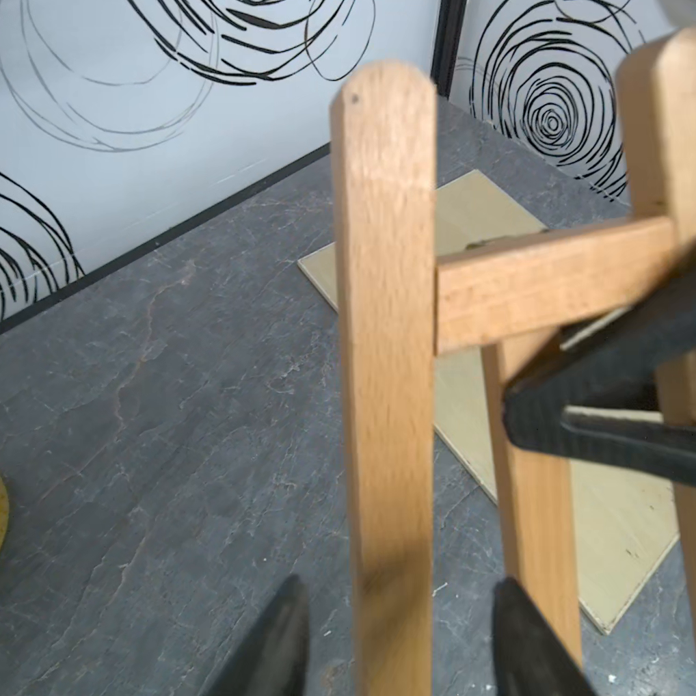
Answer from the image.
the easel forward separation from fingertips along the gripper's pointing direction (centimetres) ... 3
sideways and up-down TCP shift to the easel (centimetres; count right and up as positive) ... 2, 5
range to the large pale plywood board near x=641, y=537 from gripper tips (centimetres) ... 39
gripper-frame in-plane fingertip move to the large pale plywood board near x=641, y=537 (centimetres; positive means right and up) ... 21, -24
